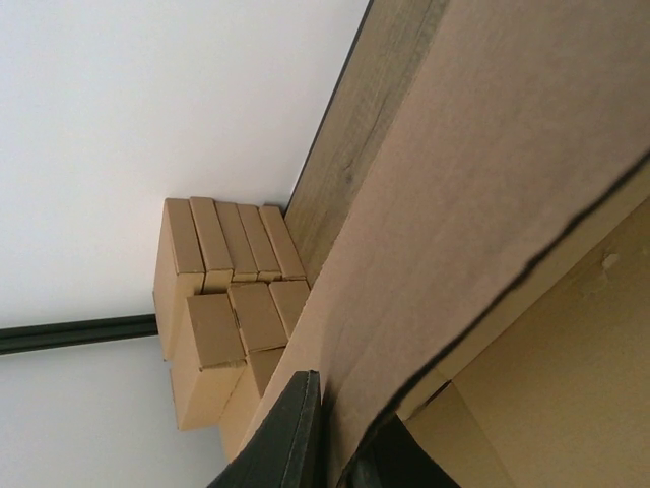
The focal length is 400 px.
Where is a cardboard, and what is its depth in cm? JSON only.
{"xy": [179, 264], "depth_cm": 46.7}
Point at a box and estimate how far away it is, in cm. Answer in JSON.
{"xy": [208, 363], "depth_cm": 42.2}
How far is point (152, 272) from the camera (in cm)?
63.1
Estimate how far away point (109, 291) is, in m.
0.627
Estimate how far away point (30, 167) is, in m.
0.436
